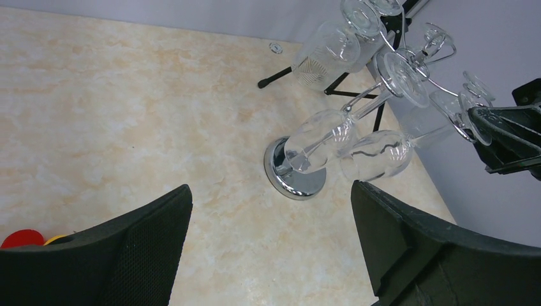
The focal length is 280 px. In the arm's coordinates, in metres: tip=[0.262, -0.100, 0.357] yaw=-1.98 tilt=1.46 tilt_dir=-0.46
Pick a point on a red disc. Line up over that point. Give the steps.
Red disc: pixel (25, 237)
Where the gripper would land: (178, 280)
Gap right in the picture ≈ -0.193 m
Gap up in the picture ≈ 0.030 m
Picture right, in the arm's axes = (cos(yaw), sin(yaw)) = (cos(-1.98), sin(-1.98)) = (-0.398, -0.917)
Picture up, in the arm's axes = (-sin(yaw), cos(yaw)) = (0.917, -0.398)
Move = gap right · picture right + gap up · picture up = -0.193 · (-0.398, -0.917) + 0.030 · (0.917, -0.398) = (0.104, 0.165) m
New position = tip + move = (0.262, -0.100) + (0.104, 0.165) = (0.366, 0.065) m
Length of the move = √(0.104² + 0.165²) = 0.195 m
Lined up to begin with (within 0.02 m)? 0.195 ≥ 0.02, so no
